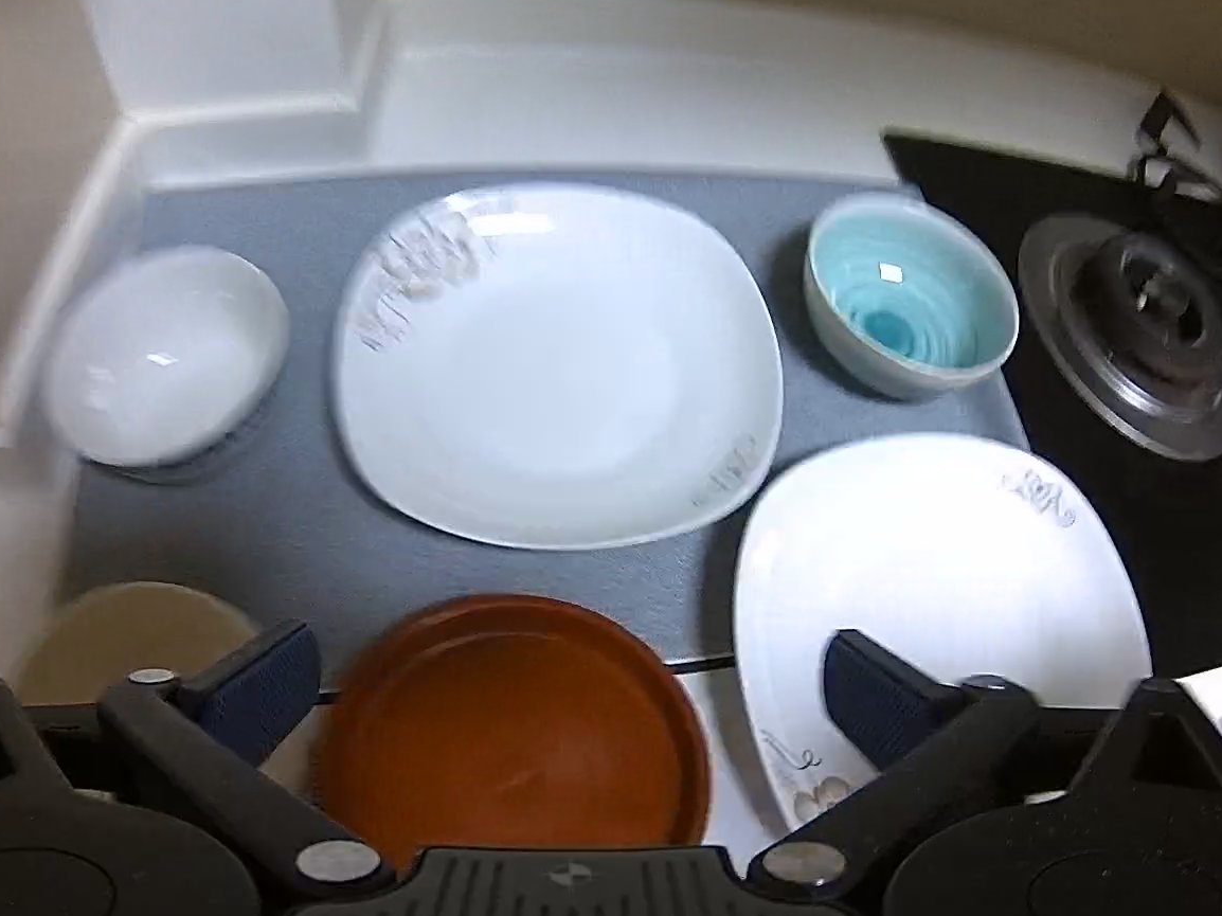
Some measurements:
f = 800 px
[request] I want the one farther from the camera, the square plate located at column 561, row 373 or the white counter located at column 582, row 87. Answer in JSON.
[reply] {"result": "white counter"}
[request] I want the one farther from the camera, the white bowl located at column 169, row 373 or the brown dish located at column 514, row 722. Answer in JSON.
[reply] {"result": "white bowl"}
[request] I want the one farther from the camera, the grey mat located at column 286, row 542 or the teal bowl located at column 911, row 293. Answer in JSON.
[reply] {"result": "teal bowl"}
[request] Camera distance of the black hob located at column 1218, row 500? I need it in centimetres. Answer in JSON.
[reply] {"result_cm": 37.0}
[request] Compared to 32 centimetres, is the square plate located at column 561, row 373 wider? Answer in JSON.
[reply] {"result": false}
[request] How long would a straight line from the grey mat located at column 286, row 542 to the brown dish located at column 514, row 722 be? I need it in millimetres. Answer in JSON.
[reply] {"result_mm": 126}
